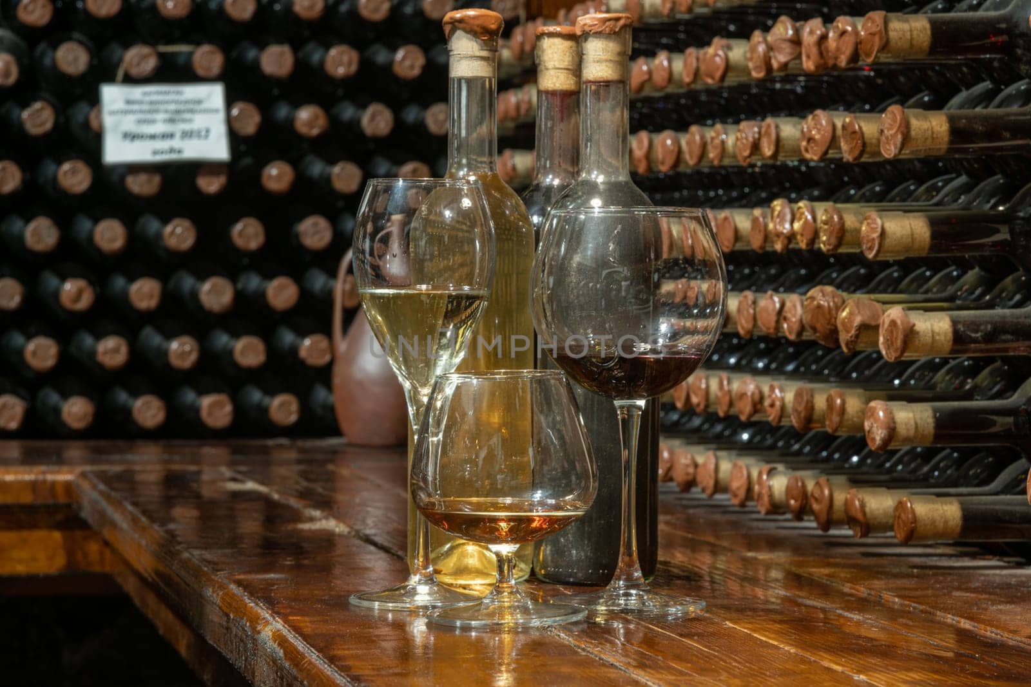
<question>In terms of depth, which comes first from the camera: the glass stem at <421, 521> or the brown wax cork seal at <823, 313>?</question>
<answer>the glass stem</answer>
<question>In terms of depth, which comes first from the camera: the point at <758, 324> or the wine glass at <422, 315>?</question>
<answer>the wine glass at <422, 315></answer>
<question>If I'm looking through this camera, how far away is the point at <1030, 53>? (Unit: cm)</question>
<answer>120.6 cm</answer>
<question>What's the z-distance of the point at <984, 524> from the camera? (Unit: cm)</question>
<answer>120.6 cm</answer>
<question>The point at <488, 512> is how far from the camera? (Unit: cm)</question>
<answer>97.0 cm</answer>
